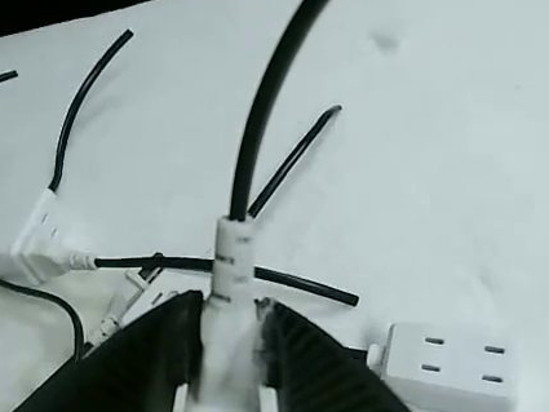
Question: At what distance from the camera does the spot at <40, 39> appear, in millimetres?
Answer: about 433 millimetres

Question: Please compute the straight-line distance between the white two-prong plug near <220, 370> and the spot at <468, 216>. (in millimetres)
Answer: about 189 millimetres

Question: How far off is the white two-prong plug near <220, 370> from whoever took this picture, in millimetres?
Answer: about 124 millimetres

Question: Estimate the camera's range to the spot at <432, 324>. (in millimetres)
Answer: about 232 millimetres

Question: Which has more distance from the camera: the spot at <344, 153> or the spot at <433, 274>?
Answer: the spot at <344, 153>

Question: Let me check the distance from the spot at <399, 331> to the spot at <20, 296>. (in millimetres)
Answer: about 193 millimetres

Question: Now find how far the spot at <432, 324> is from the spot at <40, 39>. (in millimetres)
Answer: about 353 millimetres

